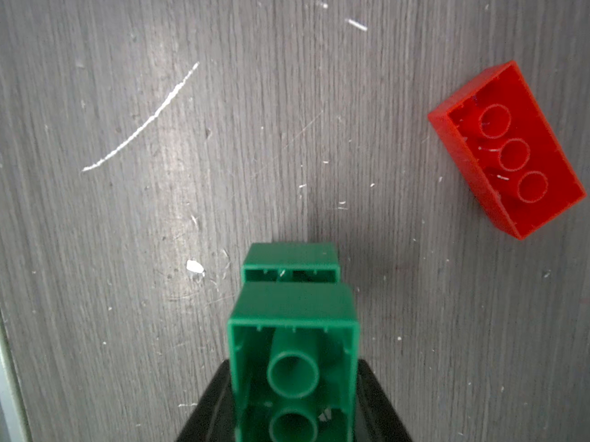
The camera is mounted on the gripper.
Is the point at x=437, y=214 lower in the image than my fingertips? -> No.
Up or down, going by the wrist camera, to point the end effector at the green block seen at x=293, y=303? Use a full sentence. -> Going by the hand-eye camera, the hand must shift toward the green block seen at x=293, y=303 up.
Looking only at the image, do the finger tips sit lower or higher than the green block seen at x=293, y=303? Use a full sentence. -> In the image, the finger tips appear lower than the green block seen at x=293, y=303.
